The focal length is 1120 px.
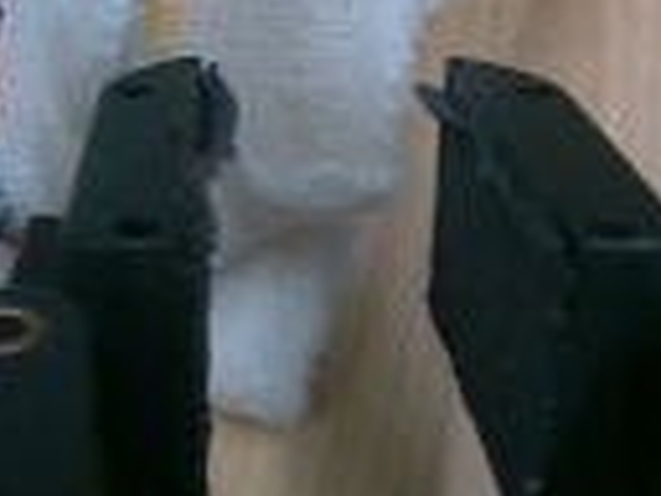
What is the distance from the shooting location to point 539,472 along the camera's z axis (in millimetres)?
83

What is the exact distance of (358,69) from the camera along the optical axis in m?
0.097

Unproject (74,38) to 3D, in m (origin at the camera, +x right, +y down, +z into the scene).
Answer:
(-0.024, -0.020, 0.104)

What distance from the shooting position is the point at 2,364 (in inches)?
2.71

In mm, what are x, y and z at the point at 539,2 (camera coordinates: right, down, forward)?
(27, -32, 146)

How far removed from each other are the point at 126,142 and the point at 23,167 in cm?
2.5

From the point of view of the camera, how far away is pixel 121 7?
0.102m

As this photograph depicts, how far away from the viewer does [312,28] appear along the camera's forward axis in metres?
0.098

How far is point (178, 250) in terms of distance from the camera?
0.076m

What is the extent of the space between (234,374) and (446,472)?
2.6 centimetres

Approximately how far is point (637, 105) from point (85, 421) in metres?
0.096

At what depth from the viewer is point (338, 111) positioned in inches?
3.84

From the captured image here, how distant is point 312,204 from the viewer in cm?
10.2

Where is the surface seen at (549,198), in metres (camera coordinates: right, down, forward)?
(0.015, -0.004, 0.082)

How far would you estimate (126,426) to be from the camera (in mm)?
79
